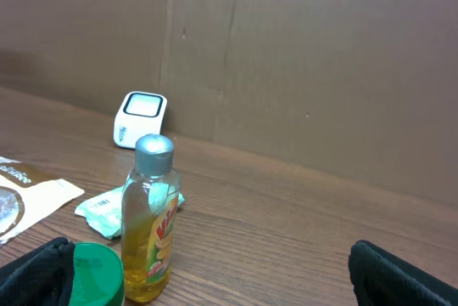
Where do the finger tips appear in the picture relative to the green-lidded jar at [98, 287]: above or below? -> above
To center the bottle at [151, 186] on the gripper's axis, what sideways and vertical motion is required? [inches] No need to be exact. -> left 2, down 2
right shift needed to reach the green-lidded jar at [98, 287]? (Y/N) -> N
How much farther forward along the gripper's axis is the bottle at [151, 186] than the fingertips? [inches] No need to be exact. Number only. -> 5
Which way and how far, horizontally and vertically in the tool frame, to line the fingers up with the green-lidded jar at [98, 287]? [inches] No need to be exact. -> left 3, down 4
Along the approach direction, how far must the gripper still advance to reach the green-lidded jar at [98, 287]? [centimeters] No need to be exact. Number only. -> 6
